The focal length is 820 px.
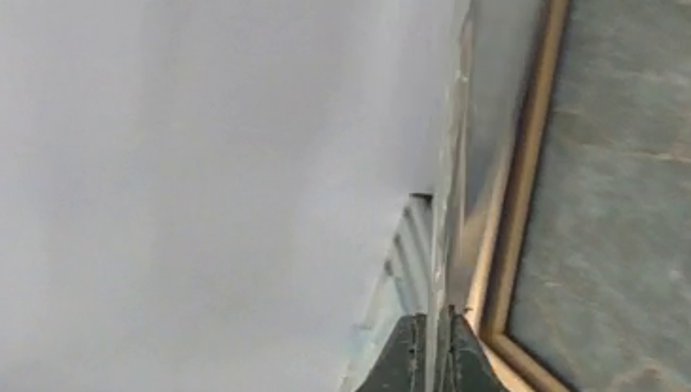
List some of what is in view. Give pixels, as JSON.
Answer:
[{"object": "thin clear sheet", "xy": [462, 67]}]

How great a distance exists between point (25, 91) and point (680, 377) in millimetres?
445

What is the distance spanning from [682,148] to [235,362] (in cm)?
50.9

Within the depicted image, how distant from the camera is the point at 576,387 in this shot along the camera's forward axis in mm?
395

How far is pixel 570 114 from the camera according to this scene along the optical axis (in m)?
0.429

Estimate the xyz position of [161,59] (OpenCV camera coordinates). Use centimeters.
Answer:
(-11.8, -8.9, 56.1)

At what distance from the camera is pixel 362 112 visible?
1.997ft

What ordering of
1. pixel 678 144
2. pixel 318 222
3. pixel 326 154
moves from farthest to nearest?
pixel 318 222 → pixel 326 154 → pixel 678 144

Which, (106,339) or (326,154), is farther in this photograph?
(106,339)

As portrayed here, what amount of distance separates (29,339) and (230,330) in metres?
0.160

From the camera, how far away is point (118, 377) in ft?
2.419

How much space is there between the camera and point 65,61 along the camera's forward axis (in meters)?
0.555

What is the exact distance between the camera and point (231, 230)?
659 mm

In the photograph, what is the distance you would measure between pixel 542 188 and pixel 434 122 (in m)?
0.183

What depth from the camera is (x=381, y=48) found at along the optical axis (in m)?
0.577

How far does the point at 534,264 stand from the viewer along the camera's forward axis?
0.451 m

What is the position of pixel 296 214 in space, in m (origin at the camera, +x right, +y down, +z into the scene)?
(-0.037, 0.016, 0.659)

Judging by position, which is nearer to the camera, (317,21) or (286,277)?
(317,21)
